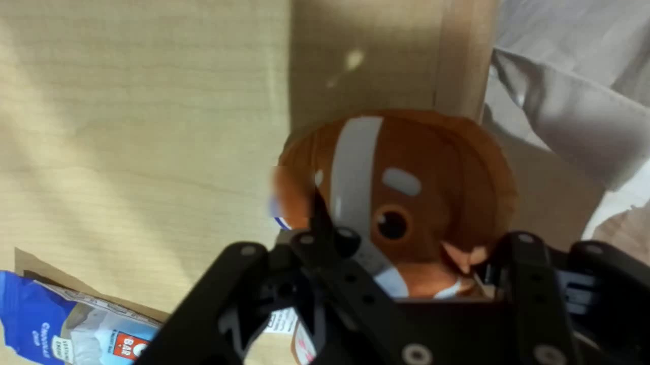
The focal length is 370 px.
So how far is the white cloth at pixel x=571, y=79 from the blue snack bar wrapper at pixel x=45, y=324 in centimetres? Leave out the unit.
31

